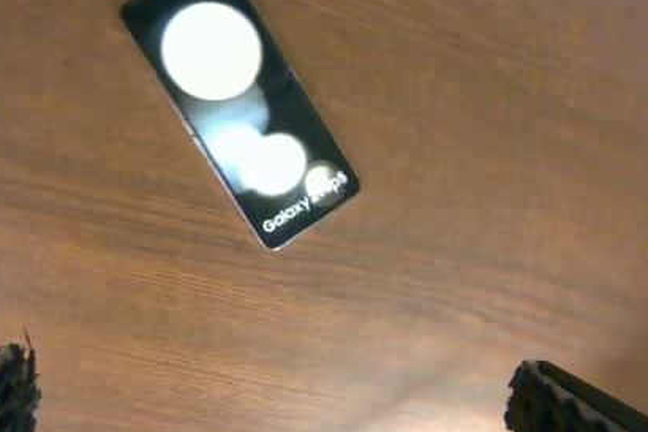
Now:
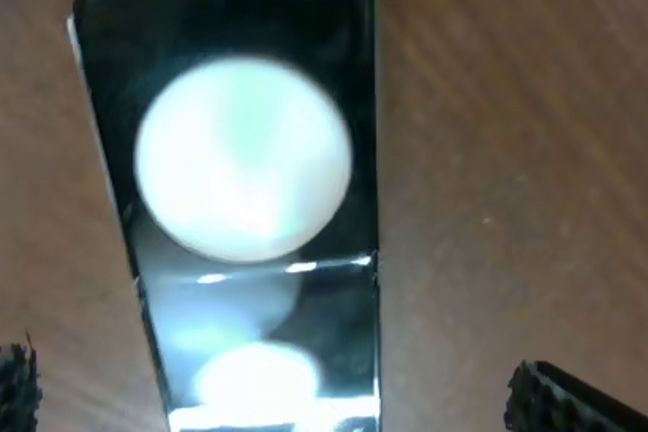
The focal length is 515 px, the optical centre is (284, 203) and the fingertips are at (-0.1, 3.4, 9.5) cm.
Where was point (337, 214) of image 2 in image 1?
[266, 60]
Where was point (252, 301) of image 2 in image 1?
[247, 115]
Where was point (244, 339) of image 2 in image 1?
[254, 138]
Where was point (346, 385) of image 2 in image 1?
[319, 148]
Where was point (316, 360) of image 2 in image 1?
[295, 137]
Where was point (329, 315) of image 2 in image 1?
[288, 110]
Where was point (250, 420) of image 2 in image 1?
[279, 185]
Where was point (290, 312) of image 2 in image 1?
[268, 115]
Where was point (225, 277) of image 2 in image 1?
[229, 106]
